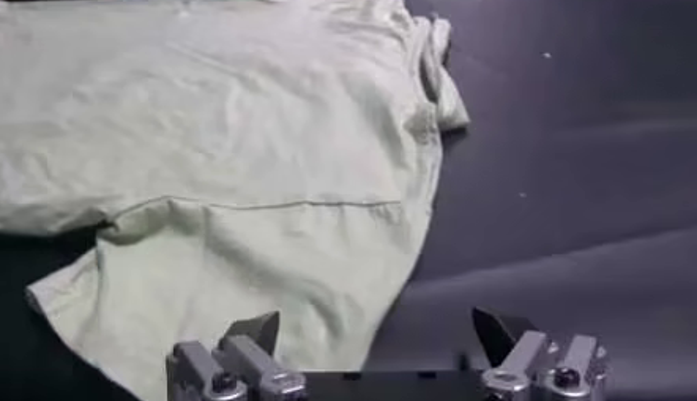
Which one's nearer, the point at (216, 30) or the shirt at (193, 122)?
Looks like the shirt at (193, 122).
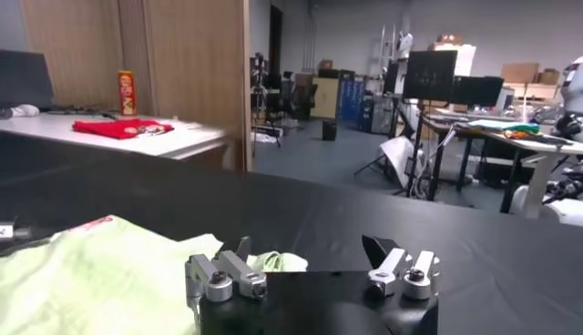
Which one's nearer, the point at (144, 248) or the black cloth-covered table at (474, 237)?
Looks like the point at (144, 248).
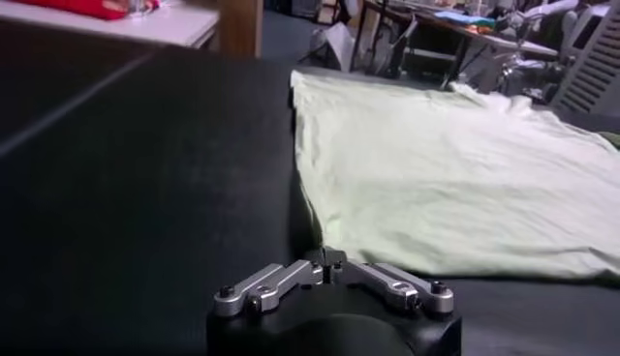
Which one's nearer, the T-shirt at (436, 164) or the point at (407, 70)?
Looks like the T-shirt at (436, 164).
